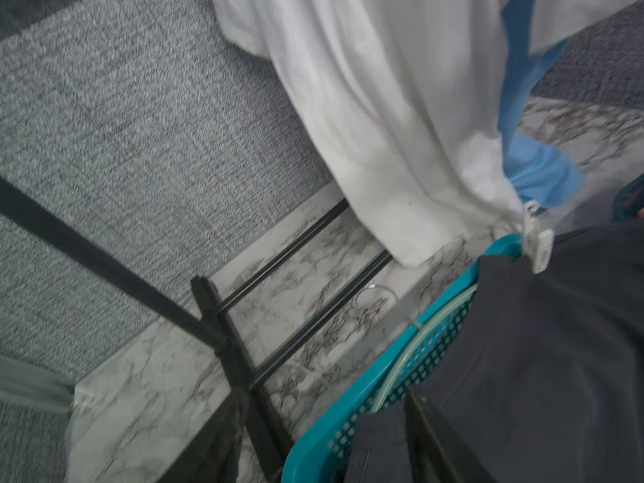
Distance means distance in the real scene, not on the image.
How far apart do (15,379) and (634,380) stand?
86.2 cm

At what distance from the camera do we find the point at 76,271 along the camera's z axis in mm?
489

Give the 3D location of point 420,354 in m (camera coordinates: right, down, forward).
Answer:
(0.101, 0.109, 0.276)

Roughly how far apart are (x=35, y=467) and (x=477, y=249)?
76.2cm

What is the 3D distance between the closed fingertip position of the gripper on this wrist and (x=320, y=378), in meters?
0.30

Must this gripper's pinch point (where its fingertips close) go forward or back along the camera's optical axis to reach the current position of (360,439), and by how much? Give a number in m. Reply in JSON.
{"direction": "forward", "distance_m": 0.120}

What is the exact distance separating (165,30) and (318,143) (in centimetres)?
29.4

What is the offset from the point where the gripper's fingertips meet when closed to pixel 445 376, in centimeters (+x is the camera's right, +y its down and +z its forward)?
(10.8, 5.8, 13.9)

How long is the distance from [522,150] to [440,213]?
13.4 cm

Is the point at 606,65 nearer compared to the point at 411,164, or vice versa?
the point at 411,164

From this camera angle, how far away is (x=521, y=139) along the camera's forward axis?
0.40 meters

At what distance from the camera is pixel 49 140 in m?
0.40

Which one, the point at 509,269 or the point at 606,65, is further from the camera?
the point at 606,65

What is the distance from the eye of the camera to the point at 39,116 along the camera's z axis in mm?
386

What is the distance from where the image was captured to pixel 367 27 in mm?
300

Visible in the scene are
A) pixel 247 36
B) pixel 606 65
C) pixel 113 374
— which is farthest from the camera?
pixel 606 65

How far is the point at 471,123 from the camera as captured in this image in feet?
1.07

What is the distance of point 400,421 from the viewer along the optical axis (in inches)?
2.89

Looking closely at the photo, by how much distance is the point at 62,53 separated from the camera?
0.37m

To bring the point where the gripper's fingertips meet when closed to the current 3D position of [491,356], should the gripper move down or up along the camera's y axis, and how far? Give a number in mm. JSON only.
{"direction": "down", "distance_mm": 40}

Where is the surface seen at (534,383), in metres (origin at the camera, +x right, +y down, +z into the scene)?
(0.162, 0.102, 0.206)

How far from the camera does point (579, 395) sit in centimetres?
19.8

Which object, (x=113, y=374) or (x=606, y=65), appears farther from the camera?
(x=606, y=65)

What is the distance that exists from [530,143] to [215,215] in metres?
0.58

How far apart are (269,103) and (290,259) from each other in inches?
11.90

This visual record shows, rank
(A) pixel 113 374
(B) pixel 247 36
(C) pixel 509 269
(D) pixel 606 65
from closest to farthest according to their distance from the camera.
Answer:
(C) pixel 509 269 → (B) pixel 247 36 → (A) pixel 113 374 → (D) pixel 606 65

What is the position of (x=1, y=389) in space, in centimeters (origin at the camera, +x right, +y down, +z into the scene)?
(-58.9, 25.4, 48.2)
